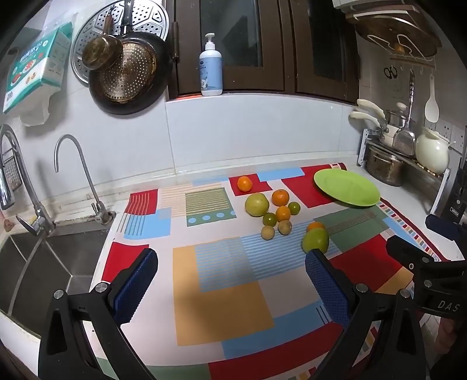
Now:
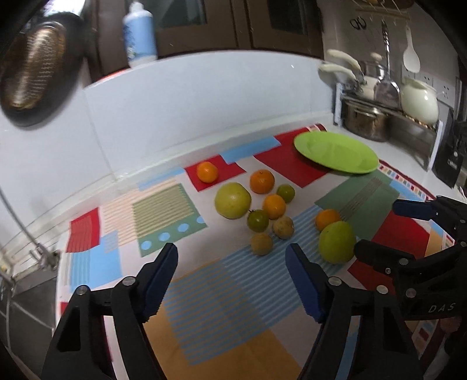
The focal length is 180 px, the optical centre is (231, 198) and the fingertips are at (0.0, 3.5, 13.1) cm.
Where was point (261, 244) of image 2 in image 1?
[267, 233]
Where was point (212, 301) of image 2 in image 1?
[228, 258]
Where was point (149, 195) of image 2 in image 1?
[199, 190]
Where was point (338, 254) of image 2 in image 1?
[312, 246]
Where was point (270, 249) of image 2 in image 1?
[272, 237]
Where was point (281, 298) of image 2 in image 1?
[271, 265]
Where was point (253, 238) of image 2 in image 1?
[263, 229]
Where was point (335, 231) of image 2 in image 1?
[314, 233]
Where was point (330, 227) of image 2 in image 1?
[312, 230]
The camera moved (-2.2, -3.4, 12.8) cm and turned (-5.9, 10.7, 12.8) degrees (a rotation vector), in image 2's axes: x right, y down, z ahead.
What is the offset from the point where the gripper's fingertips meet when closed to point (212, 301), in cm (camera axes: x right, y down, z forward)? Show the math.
Match in image 1: (228, 258)
Lens distortion: too large to triangulate
Estimated depth ≈ 16.8 cm
Right of the camera ≈ -2.0 cm
Down from the camera ≈ 10.9 cm
Offset = (right, down, depth) - fingertips = (-2.0, 10.9, 16.8) - (0.0, 3.5, 13.1) = (-2.0, 7.4, 3.7) cm
Between the fingers? no
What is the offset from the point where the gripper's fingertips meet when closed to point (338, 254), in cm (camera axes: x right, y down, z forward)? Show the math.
Match in image 1: (312, 246)
Lens distortion: too large to triangulate
Estimated depth ≈ 15.7 cm
Right of the camera ≈ 11.1 cm
Down from the camera ≈ 5.8 cm
Offset = (right, down, depth) - fingertips = (11.1, 5.8, 15.7) - (0.0, 3.5, 13.1) = (11.1, 2.3, 2.6) cm
Between the fingers? no
